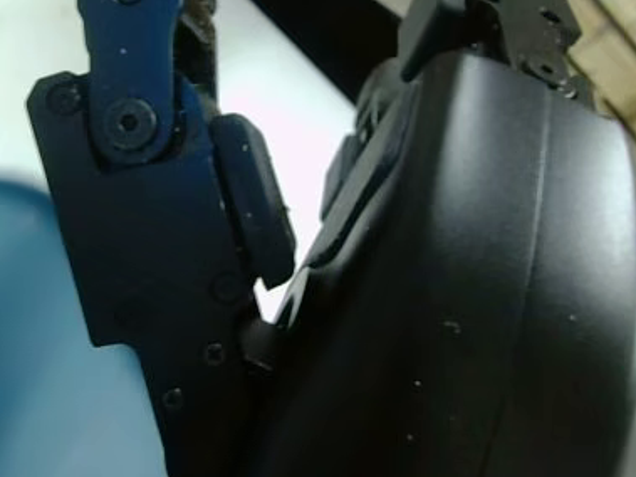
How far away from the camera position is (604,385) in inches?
2.58

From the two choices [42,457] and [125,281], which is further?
[42,457]

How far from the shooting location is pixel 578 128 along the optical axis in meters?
0.079

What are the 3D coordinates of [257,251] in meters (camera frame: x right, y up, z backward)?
(-0.009, -0.002, -0.078)

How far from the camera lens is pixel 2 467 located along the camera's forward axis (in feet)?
0.528

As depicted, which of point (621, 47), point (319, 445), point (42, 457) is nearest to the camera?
point (319, 445)

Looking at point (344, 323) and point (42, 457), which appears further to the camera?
point (42, 457)

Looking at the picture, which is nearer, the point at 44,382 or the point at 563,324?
the point at 563,324

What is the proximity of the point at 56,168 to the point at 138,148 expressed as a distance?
0.040 feet

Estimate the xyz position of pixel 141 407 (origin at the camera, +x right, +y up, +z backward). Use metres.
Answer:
(-0.070, -0.066, -0.207)

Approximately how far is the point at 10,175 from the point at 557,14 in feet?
0.675

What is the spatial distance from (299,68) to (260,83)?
3.77 inches

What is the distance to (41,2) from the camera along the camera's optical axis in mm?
277

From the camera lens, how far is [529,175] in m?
0.072

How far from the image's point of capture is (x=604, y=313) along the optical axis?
2.68 inches

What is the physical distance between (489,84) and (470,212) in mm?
23

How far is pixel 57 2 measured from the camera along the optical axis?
0.288m

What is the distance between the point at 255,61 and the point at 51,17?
0.681 feet

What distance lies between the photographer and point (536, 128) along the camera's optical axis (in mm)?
76

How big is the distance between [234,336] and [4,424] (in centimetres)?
13.8

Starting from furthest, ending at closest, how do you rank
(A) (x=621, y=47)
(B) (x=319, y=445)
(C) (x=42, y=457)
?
1. (A) (x=621, y=47)
2. (C) (x=42, y=457)
3. (B) (x=319, y=445)

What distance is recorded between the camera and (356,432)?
6.0 cm

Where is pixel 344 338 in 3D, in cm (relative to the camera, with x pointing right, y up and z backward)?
(0.3, -1.2, -6.5)
